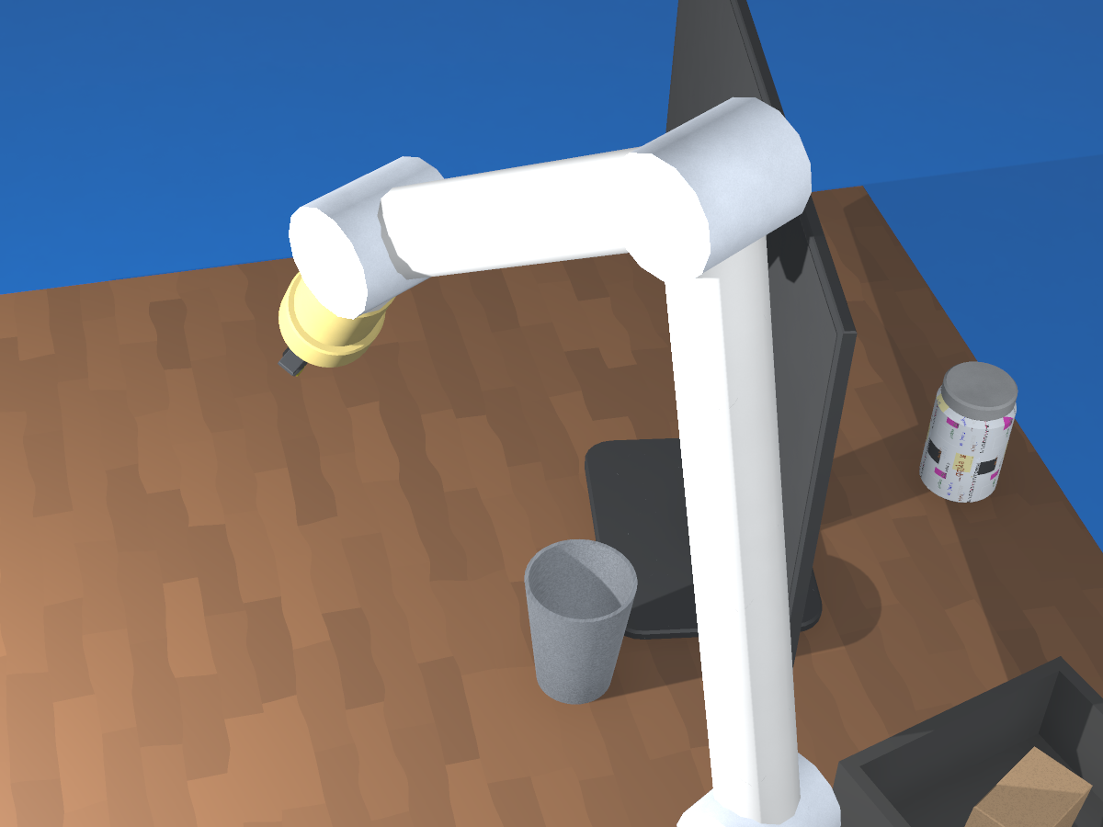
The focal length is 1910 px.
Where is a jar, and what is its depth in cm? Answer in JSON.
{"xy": [969, 432], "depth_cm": 154.9}
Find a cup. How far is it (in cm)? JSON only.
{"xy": [579, 594], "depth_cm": 143.9}
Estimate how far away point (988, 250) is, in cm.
335.1
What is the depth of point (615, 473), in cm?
160.4
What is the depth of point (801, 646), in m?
1.483
